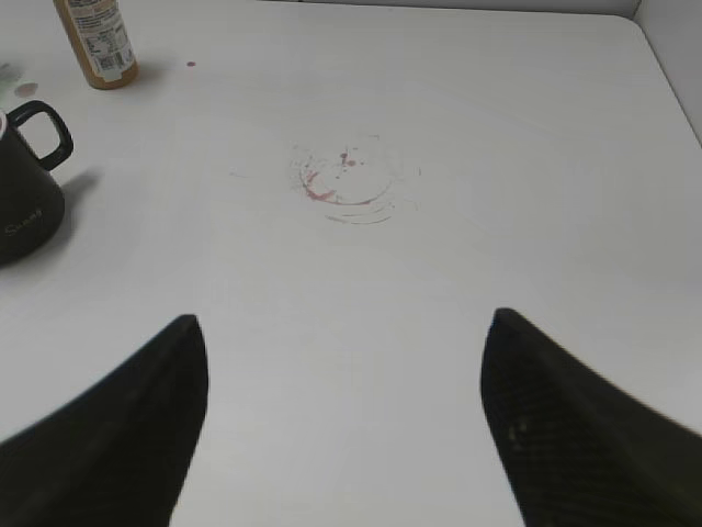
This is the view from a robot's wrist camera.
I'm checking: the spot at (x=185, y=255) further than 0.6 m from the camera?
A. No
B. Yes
A
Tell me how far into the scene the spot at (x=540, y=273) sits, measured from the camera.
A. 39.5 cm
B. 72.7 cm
A
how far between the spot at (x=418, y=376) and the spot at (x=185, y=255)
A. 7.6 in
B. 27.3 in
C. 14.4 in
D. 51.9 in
A
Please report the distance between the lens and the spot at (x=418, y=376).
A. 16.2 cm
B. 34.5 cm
B
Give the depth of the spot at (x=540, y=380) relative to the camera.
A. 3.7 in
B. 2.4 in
A
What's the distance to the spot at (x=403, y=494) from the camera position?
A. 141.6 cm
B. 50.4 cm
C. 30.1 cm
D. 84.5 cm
C
